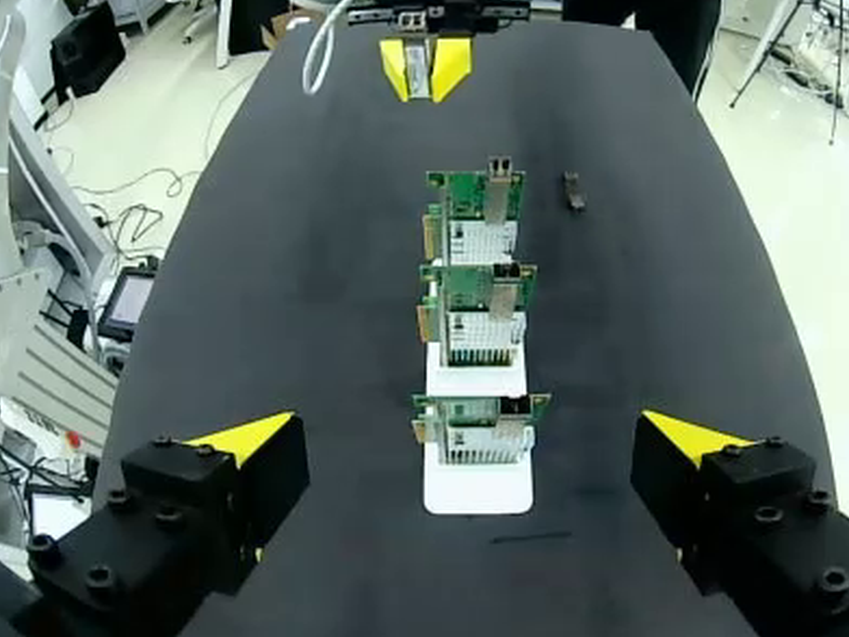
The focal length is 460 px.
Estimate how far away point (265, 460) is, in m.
0.087
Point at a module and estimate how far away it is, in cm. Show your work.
Pixel: (475, 219)
Edge pixels: (427, 210), (518, 210)
Span in pixels = 518 − 427 = 91 px
Physical span ≈ 6.4 cm
Distance = focal length × physical span ÷ span in pixels = 460 × 6.4 ÷ 91 = 32.4 cm
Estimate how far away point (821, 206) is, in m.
1.638
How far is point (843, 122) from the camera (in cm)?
209.5
